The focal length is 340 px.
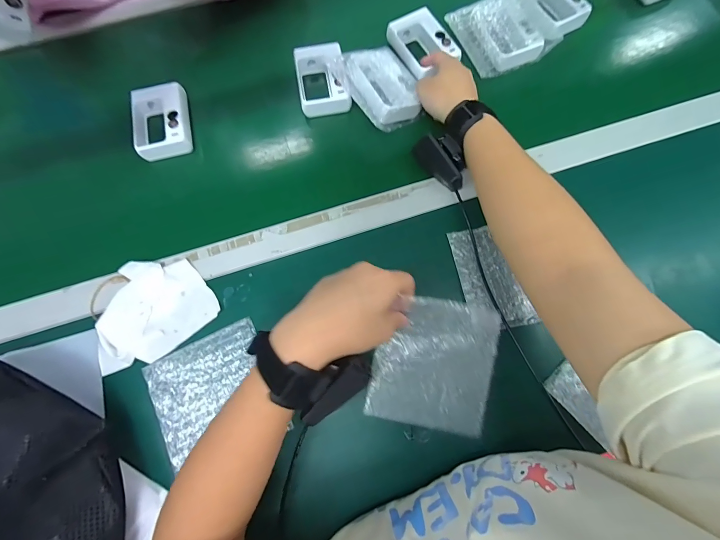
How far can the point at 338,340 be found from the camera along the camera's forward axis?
0.873 feet

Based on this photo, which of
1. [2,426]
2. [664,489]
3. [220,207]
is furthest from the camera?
[220,207]

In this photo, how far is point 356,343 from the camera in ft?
0.893

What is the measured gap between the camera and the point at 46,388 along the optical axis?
1.038ft

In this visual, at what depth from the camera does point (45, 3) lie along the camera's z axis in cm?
46.6

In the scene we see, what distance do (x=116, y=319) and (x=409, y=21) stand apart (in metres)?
0.525

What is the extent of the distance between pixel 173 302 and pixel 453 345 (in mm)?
310

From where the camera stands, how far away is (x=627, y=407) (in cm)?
20.8

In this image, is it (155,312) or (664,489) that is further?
(155,312)

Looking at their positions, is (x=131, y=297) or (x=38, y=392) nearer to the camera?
(x=38, y=392)

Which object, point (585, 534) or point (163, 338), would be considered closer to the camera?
point (585, 534)

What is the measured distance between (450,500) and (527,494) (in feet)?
0.200

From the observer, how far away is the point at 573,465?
24.7 cm

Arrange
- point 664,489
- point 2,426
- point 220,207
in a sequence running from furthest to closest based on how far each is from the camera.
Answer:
point 220,207 > point 2,426 > point 664,489

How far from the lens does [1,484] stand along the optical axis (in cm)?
28.1

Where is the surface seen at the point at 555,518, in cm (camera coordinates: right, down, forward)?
(12.5, 15.8, 21.4)

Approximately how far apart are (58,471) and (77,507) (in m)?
0.037

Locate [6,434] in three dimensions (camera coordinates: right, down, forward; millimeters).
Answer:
(-310, 144, 294)

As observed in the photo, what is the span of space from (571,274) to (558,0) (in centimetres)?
45.0

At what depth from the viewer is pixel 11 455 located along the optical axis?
290 mm

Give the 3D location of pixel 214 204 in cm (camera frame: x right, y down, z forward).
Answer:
(-36.4, -16.3, 84.0)

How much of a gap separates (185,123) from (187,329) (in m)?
0.264

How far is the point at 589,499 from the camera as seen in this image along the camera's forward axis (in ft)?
0.689
